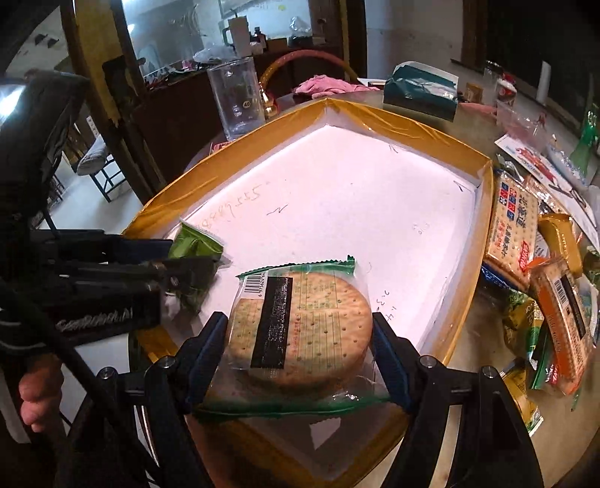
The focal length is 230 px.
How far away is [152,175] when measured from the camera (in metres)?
0.96

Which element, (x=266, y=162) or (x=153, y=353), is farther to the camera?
(x=266, y=162)

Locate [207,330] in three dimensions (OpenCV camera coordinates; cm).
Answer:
(-4.0, 3.4, 9.3)

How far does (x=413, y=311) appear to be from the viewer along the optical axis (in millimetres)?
134

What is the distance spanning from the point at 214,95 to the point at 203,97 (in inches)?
31.78

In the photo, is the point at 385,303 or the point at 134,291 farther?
the point at 385,303

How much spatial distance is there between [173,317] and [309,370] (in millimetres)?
111

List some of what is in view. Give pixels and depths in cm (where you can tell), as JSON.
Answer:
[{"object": "green snack packet", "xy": [195, 244], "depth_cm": 15.0}, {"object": "clear-wrapped round cracker pack", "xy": [300, 327]}]

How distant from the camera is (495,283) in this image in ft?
0.43

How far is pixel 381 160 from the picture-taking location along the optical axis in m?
0.23

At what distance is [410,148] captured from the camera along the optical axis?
0.763 feet

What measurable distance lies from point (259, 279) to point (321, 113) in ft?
0.83

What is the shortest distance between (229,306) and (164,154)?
1118mm

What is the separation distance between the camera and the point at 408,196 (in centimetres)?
19.3

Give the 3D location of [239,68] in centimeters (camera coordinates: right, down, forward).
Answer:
(-9.4, -30.0, 27.7)

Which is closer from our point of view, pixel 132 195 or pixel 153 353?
pixel 153 353

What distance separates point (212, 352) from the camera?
8.6cm

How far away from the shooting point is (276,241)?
0.18 meters
